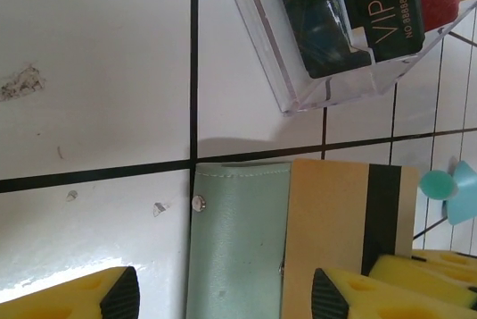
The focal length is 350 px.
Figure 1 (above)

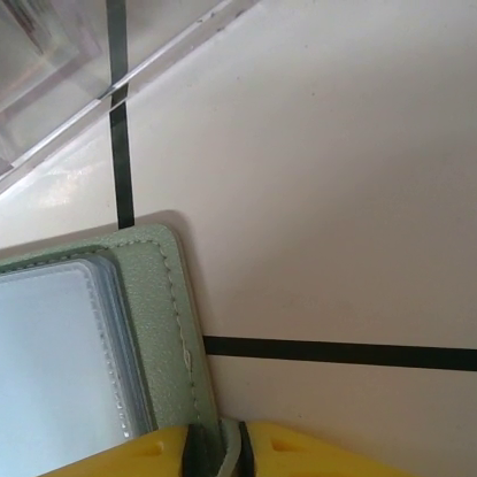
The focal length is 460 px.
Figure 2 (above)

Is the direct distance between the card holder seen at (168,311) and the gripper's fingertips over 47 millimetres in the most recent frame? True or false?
false

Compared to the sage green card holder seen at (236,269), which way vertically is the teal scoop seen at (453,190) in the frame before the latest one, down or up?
up

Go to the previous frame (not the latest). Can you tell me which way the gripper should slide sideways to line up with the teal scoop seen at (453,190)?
right

